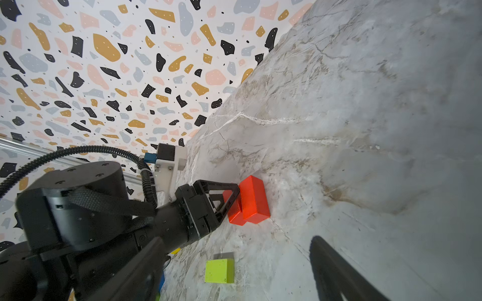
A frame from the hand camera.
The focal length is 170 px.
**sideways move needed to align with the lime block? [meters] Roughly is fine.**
0.03 to the left

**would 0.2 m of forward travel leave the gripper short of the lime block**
No.

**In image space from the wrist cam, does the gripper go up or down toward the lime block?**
down

